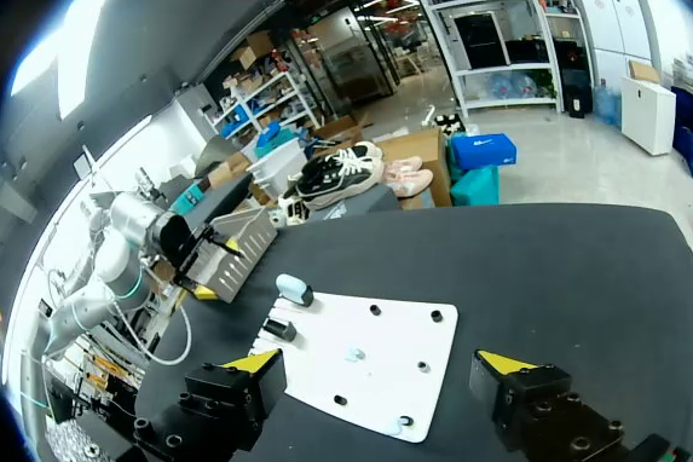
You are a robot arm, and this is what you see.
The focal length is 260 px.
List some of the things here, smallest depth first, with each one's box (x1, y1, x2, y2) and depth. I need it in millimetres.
white plastic board: [250, 293, 457, 443], 271 mm
gray plastic basket: [187, 208, 277, 302], 476 mm
black and white sneaker: [296, 149, 383, 210], 776 mm
black and white sneaker: [301, 142, 383, 177], 838 mm
pink shoe: [386, 169, 433, 198], 881 mm
pink shoe: [385, 156, 422, 180], 972 mm
blue box: [451, 133, 516, 171], 1127 mm
cardboard box: [377, 128, 452, 207], 1137 mm
white plastic bin: [248, 138, 307, 200], 1622 mm
cardboard box: [208, 152, 252, 189], 2027 mm

